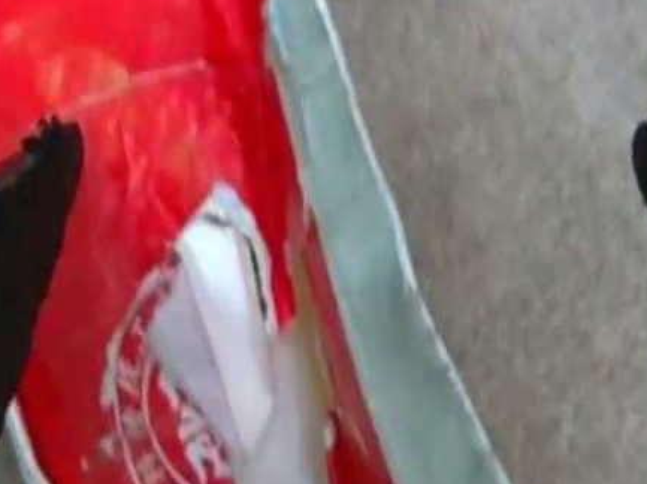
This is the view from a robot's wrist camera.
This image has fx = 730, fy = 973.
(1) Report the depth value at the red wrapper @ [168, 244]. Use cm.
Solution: Looks like 13.7 centimeters.
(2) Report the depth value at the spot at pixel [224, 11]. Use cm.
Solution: Looks like 14.3 centimeters.
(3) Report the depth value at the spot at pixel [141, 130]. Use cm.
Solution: Looks like 13.7 centimeters.
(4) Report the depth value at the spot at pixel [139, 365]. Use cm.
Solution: Looks like 13.5 centimeters.
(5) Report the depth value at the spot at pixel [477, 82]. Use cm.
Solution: Looks like 19.2 centimeters.
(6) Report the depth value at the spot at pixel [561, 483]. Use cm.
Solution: Looks like 19.3 centimeters.
